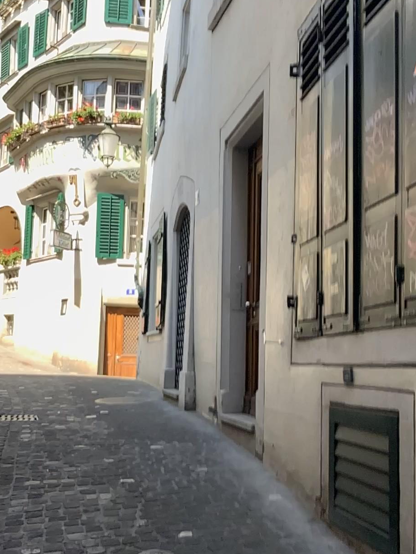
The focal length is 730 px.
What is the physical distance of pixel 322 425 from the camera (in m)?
4.01

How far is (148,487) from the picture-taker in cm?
462

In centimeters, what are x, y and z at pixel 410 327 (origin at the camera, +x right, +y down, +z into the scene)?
(86, 21, 306)

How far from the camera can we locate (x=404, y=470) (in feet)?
9.95

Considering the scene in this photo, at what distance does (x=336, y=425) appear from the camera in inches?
152

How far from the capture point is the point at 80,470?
4.99m

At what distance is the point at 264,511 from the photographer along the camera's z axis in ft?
13.7

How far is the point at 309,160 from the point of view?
14.9 ft

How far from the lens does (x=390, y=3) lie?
3.38 m

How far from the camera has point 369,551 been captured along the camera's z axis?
3325mm

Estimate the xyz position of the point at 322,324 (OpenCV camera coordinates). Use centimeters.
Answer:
(66, 27, 418)
